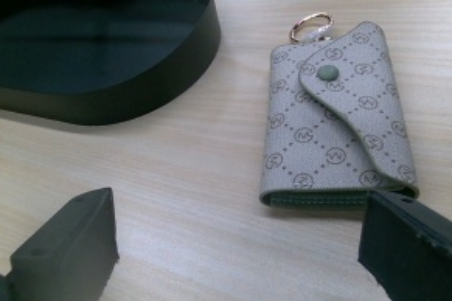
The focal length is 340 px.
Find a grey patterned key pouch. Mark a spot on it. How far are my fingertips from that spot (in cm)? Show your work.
Where the fingertips would meet: pixel (234, 205), depth ≈ 11.2 cm
Grey patterned key pouch: pixel (337, 141), depth ≈ 15.1 cm
Forward = object depth - fingertip depth = 15.1 - 11.2 = 3.9 cm
Right of the fingertips ≈ 4.9 cm
Down from the fingertips ≈ -2.6 cm
Total distance = √(forward² + right² + down²) = √(3.9² + 4.9² + (-2.6)²) = 6.8 cm
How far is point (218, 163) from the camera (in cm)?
18.8
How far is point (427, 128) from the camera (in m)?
0.17
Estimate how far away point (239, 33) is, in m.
0.25
